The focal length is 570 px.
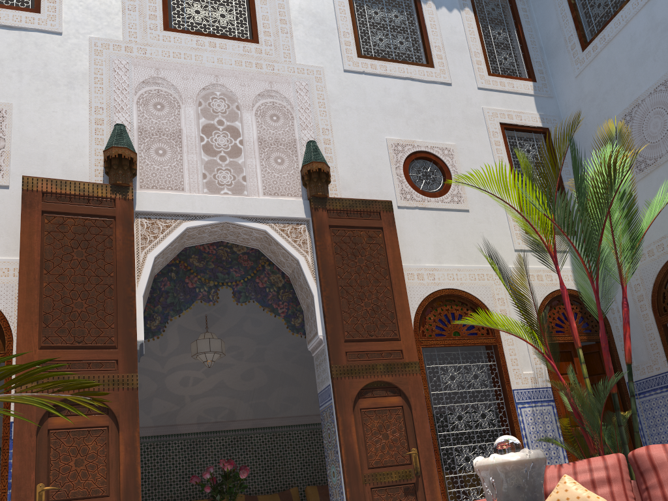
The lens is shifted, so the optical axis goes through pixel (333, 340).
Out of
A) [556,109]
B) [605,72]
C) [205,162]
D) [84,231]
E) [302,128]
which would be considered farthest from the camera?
[556,109]

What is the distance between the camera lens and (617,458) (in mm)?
2599

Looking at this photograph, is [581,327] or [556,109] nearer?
[581,327]

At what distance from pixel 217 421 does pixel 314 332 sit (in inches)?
89.6

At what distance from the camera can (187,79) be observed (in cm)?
375

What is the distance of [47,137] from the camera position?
3.35 meters

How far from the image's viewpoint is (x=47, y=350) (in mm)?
2902

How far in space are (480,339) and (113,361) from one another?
2.30 metres

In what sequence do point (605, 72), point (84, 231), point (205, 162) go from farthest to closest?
point (605, 72) → point (205, 162) → point (84, 231)

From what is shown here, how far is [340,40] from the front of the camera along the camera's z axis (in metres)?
4.26

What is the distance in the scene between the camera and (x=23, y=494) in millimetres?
2673

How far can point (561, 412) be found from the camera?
12.7 feet

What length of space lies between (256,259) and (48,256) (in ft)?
4.15

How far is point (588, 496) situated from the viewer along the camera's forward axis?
242 centimetres

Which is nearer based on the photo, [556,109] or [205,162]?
[205,162]

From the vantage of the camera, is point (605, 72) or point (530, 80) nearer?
point (605, 72)

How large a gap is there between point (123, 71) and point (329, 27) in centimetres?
159

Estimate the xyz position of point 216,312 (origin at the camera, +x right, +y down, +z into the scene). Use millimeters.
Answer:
(-1180, -282, 5757)

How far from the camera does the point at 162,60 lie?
374cm

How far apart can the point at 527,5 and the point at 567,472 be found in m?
4.35

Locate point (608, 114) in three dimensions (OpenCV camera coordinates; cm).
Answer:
(205, -169, 427)

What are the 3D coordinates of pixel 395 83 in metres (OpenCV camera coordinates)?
(0.46, -1.93, 4.30)

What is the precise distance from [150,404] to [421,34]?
3940 mm
